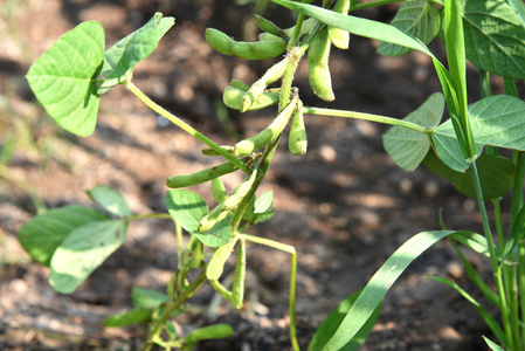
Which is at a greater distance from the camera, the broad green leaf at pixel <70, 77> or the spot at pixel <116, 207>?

The spot at pixel <116, 207>.

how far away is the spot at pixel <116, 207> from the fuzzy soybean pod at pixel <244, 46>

19.7 centimeters.

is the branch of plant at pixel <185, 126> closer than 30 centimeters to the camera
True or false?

False.

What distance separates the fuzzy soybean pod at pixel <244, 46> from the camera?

52.0 centimeters.

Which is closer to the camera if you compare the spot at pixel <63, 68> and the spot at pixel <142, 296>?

The spot at pixel <63, 68>.

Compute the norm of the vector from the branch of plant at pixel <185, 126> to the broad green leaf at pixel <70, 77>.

7.1 centimeters.

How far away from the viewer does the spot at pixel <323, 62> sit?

50.8 centimeters.

